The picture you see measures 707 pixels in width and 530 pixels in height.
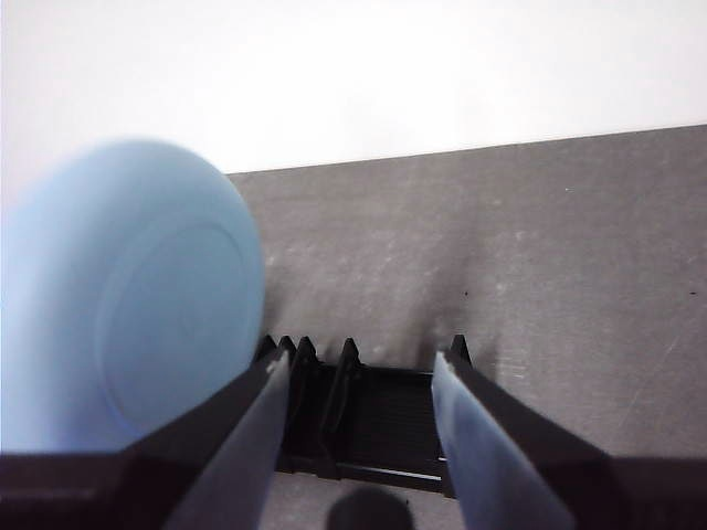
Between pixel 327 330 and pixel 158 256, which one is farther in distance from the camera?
pixel 327 330

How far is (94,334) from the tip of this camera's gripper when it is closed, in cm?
17.6

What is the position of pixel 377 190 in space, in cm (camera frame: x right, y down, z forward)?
(2.3, -11.4, 77.4)

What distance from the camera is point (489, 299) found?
1.872 feet

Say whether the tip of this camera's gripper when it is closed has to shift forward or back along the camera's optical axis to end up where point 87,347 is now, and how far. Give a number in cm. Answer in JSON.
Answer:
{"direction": "forward", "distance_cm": 11.1}

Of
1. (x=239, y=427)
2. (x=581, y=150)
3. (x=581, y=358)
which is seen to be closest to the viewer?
(x=239, y=427)

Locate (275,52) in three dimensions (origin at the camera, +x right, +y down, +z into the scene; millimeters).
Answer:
(-129, -314, 744)

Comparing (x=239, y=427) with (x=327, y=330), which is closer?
(x=239, y=427)

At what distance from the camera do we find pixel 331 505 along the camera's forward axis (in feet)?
1.521

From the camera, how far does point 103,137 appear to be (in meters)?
0.951

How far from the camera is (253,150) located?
892 mm

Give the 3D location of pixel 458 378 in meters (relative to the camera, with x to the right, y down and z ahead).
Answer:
(0.021, 0.025, 0.109)

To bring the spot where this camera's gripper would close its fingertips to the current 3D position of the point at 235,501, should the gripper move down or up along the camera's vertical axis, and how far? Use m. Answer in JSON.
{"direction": "down", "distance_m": 0.017}

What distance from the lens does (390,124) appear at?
0.786 meters

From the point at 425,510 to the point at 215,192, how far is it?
324 mm

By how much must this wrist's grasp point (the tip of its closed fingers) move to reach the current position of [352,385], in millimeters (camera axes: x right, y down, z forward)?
(-10, 103, 389)

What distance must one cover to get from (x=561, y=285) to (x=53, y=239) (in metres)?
0.487

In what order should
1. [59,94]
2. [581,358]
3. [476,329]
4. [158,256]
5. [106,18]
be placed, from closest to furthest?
[158,256]
[581,358]
[476,329]
[106,18]
[59,94]

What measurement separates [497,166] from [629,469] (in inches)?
28.10

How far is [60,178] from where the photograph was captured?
257mm

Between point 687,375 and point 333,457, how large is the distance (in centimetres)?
33.0

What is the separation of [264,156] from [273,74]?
163 millimetres

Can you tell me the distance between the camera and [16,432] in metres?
0.216

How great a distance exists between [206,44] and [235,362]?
1.996ft

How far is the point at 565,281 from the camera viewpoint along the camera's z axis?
1.831ft

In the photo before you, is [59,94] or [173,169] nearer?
[173,169]

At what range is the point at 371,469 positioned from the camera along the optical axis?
1.499 feet
